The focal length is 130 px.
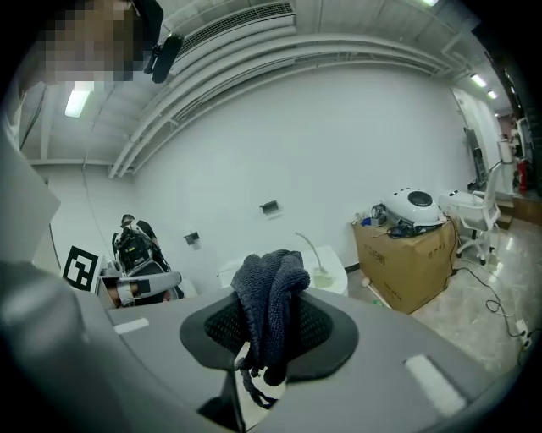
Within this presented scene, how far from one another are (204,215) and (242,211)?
0.54m

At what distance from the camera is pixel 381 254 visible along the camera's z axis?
2.682 feet

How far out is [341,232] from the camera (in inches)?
52.99

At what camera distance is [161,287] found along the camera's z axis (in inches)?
5.93

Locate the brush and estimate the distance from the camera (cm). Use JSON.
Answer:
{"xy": [319, 271], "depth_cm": 78.9}

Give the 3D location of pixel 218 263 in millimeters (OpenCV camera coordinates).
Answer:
(-734, 593, 1635)

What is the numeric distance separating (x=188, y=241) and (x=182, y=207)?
479 millimetres

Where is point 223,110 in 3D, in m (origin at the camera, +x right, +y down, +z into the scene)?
(-0.613, -1.402, 1.268)

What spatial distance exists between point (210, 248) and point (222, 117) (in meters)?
1.72

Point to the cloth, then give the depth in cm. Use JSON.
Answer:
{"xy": [268, 295], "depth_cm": 8.4}

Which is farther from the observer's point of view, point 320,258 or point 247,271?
point 320,258

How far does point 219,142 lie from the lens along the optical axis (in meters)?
1.35

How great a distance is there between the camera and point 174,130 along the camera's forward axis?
1.33 metres

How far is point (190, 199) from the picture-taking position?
5.011 ft

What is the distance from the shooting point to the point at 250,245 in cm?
152.4

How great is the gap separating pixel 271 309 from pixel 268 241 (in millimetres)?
1418

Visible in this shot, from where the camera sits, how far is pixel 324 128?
116.0 centimetres

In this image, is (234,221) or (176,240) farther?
(176,240)

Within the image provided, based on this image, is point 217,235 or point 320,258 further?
point 217,235
